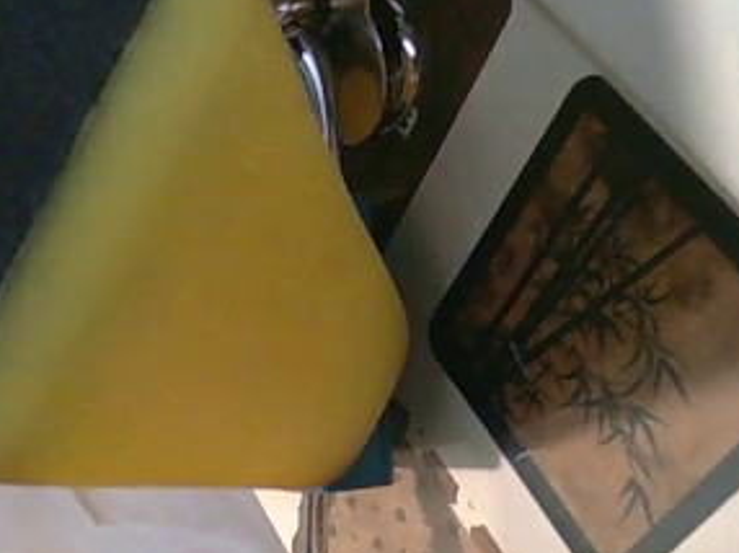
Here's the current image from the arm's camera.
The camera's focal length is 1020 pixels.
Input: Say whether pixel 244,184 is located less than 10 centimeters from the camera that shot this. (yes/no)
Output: Yes.
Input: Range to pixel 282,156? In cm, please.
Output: Somewhere near 6.3 centimeters.
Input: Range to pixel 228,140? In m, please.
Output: I'd estimate 0.059 meters.
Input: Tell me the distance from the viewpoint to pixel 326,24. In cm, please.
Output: The camera is 10.1 centimeters from pixel 326,24.
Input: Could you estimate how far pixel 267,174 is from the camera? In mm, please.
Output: 62 millimeters.
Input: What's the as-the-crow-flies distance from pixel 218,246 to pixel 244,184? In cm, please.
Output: Looks like 0.4 centimeters.
